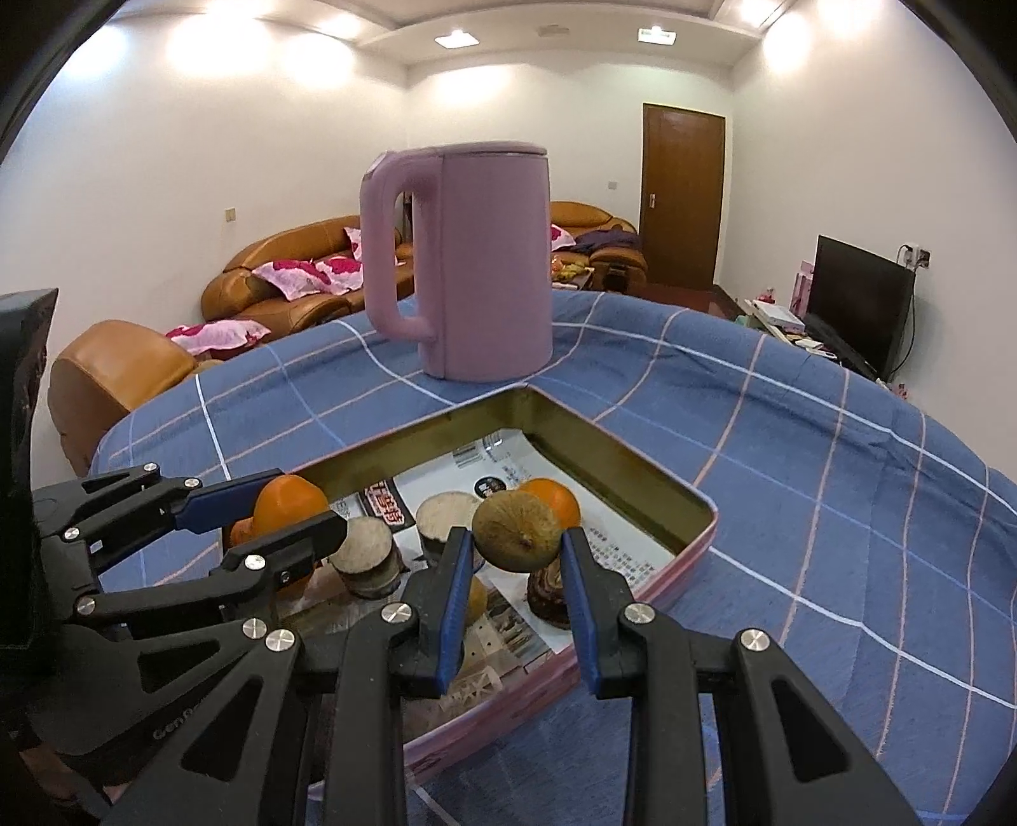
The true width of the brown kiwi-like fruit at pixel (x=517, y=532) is three centimetres.
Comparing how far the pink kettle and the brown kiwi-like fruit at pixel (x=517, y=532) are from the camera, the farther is the pink kettle.
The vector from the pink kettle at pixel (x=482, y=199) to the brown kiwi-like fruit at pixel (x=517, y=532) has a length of twenty-seven centimetres.
